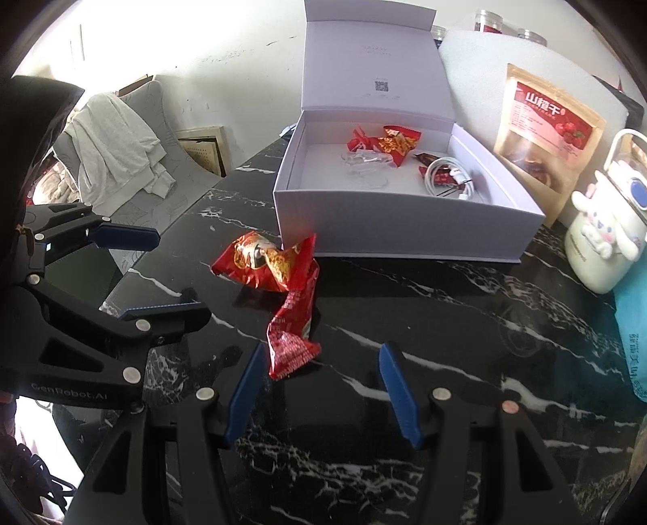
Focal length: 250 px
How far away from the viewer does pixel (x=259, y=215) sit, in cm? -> The depth is 22.7 cm.
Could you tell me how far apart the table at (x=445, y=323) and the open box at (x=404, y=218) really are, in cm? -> About 7.7 cm.
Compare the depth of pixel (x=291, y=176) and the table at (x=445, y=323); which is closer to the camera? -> The table at (x=445, y=323) sits closer.
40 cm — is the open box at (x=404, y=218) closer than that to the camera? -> Yes
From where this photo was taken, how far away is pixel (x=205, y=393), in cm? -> The camera is 7.2 cm from pixel (x=205, y=393).
